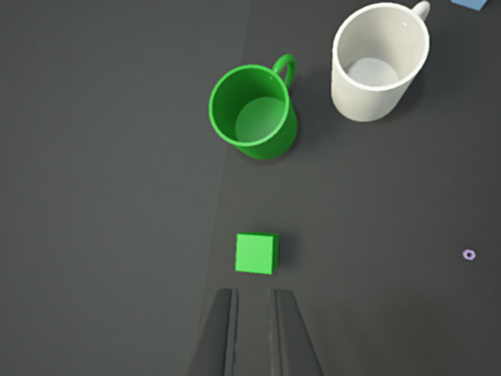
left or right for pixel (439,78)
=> right
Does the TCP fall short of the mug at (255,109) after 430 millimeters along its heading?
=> no
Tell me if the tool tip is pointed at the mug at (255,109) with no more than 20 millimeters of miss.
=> yes
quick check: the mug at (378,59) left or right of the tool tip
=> right
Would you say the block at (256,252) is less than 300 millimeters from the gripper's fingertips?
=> yes
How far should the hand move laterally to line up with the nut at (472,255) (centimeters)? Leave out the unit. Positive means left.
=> -25.0
